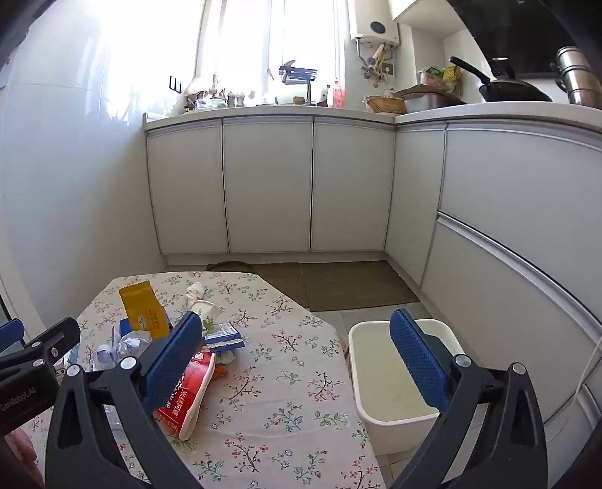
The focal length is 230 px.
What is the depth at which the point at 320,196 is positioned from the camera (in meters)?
1.050

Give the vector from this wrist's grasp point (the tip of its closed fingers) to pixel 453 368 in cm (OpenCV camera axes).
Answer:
(5.3, 0.4, -7.1)

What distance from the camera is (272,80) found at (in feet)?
4.391

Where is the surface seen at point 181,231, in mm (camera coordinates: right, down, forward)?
(-576, -90, 1066)

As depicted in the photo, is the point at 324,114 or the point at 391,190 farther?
the point at 391,190

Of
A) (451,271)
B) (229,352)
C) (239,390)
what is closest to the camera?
(239,390)

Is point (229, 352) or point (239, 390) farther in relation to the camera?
point (229, 352)

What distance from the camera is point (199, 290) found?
1.545ft

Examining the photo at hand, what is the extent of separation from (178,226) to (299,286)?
2.193 ft

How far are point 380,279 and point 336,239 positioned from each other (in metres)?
0.300

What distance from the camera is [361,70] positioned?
1.239 meters

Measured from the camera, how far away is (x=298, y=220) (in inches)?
42.98

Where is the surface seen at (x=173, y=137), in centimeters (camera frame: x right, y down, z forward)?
(-57.1, -51.6, 87.9)

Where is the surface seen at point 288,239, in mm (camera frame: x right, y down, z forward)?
(-38, -48, 1126)

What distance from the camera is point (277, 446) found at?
20.8 centimetres

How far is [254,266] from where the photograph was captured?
3.854 ft

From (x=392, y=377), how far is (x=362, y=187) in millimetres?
843

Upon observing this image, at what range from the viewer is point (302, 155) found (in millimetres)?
969

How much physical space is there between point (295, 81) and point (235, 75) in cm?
56.1

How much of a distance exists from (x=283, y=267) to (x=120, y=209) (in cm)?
82.8

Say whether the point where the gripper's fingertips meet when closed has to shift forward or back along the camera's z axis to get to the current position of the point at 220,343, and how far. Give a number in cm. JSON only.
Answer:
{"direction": "forward", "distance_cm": 18.7}

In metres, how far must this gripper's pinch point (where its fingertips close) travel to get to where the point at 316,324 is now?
0.329

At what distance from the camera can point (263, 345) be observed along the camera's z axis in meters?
0.377

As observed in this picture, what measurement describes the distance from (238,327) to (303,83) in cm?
137.1

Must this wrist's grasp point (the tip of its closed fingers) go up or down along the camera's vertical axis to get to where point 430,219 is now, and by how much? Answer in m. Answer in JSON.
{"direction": "up", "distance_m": 0.146}

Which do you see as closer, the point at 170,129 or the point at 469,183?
the point at 469,183

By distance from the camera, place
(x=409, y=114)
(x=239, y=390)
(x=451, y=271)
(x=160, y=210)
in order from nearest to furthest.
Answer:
(x=239, y=390), (x=451, y=271), (x=409, y=114), (x=160, y=210)
